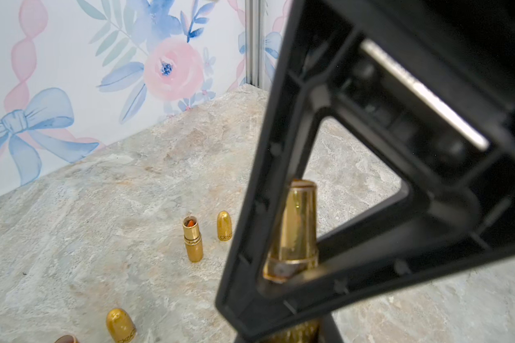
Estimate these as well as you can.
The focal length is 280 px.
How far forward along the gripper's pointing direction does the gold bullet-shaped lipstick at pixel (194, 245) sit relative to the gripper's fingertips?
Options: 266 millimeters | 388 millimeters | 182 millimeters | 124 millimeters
182 millimeters
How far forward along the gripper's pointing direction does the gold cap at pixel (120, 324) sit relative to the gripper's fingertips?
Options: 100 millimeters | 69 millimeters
100 millimeters
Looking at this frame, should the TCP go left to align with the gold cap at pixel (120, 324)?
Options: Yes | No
Yes
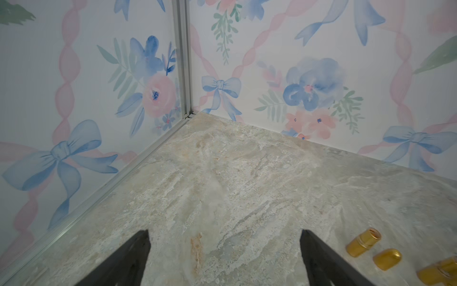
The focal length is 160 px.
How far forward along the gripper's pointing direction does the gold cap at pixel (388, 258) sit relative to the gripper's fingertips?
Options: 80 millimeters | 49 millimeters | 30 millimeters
80 millimeters
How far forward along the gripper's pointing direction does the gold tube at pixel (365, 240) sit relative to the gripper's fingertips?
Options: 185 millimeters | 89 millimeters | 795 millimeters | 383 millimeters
89 millimeters
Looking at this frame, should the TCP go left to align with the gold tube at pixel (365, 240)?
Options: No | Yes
No
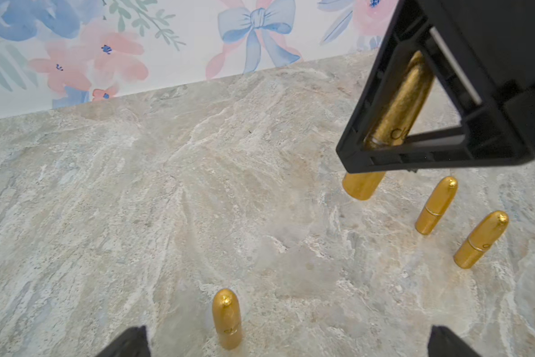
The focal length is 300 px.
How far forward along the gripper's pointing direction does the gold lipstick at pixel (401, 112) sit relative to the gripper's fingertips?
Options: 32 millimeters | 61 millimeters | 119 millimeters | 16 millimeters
61 millimeters
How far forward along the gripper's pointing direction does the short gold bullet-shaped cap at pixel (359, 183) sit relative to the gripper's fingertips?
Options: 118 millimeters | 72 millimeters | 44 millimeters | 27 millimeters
72 millimeters
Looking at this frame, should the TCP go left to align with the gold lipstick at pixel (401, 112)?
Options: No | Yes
No
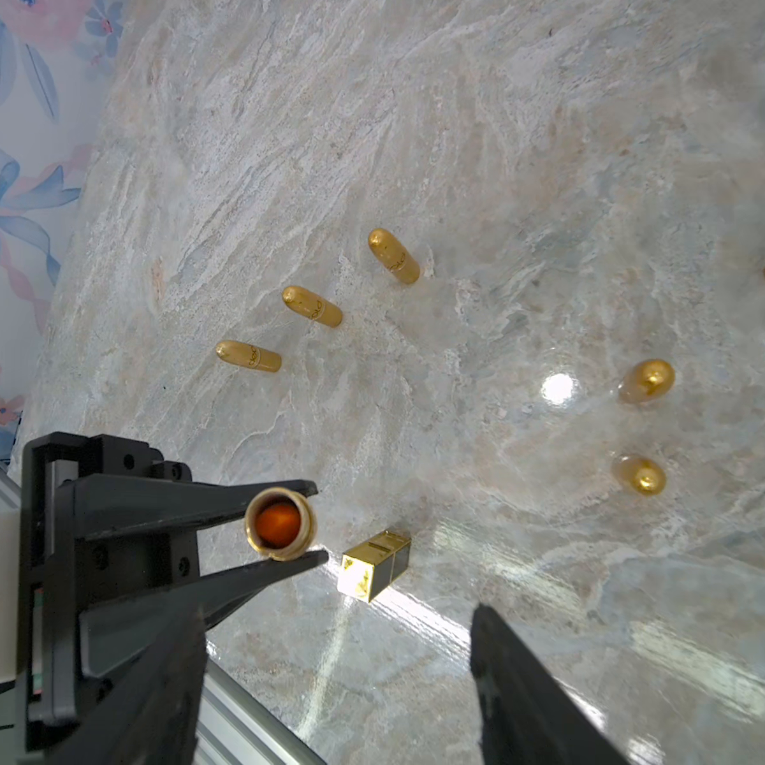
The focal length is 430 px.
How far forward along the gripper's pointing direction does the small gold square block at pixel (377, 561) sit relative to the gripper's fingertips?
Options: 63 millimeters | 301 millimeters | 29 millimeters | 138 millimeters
138 millimeters
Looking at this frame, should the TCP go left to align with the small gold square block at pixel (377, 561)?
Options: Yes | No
No
